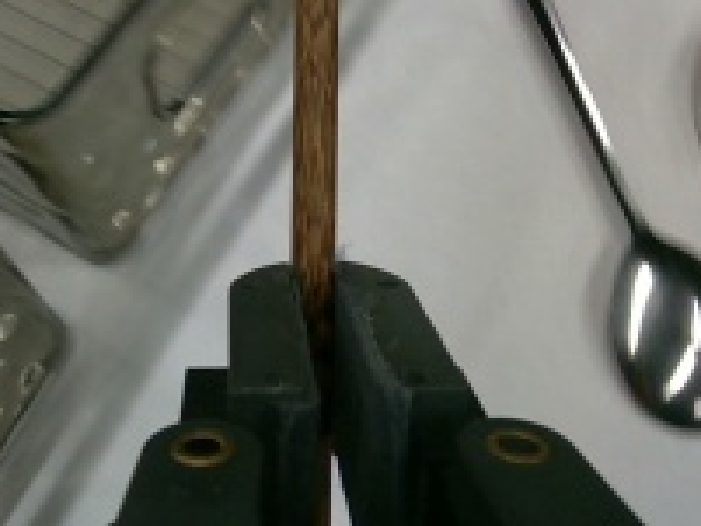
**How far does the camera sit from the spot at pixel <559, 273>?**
219 millimetres.

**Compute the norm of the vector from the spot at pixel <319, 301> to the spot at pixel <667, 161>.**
175 millimetres.

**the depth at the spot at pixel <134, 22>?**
154 millimetres.

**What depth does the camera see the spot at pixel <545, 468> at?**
67 millimetres.

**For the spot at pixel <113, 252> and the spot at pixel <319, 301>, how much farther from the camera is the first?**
116 millimetres.

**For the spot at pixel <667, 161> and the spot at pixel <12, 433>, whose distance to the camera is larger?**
The spot at pixel <667, 161>.

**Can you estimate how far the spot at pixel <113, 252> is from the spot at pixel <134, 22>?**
75 millimetres.

